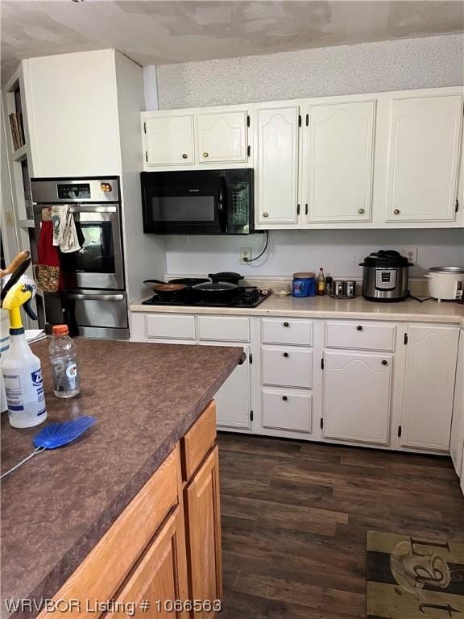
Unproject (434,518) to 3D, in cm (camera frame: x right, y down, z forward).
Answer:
(96, 99, 217)

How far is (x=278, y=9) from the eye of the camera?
2.27 metres

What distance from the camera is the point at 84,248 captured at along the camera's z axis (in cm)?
299

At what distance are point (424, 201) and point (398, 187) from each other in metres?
0.17

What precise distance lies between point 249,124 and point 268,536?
92.0 inches

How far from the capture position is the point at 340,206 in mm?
2832

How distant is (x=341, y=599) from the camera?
1.75 m

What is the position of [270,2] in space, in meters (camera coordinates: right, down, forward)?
(0.18, -1.48, 2.19)

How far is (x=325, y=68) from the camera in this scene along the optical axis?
114 inches

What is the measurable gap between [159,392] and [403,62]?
2600 mm

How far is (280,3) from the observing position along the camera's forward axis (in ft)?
7.25

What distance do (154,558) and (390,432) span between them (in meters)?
1.98

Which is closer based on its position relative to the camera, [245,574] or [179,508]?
[179,508]

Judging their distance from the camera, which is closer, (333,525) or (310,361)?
(333,525)

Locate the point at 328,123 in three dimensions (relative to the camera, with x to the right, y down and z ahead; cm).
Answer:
(58, -112, 275)

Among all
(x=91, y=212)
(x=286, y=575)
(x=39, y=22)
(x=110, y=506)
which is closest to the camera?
(x=110, y=506)

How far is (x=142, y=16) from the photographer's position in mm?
2326

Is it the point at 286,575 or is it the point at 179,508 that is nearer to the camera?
the point at 179,508

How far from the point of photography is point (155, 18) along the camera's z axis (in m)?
2.35

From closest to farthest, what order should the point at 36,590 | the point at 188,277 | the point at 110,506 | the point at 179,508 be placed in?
the point at 36,590 → the point at 110,506 → the point at 179,508 → the point at 188,277

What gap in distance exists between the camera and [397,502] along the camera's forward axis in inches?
90.5

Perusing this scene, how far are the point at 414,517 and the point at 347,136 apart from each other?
211cm

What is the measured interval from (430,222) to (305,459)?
5.24ft
